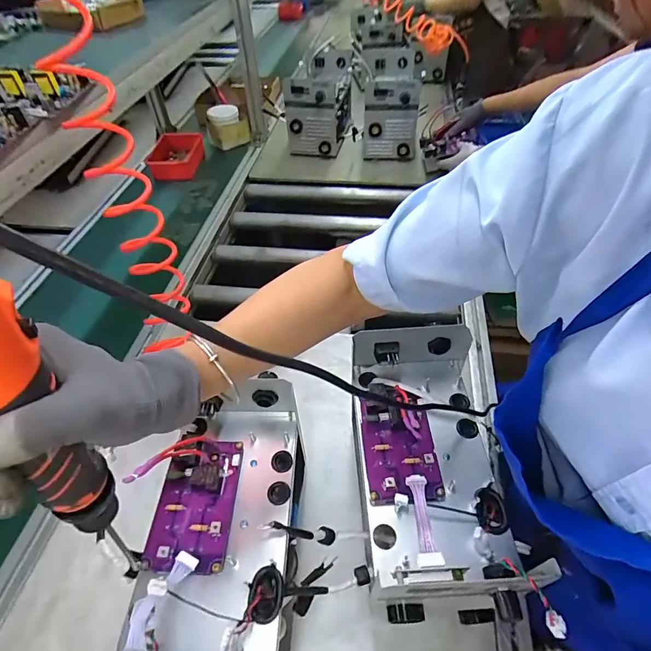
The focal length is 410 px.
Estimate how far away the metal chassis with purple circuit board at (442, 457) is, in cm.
46.7
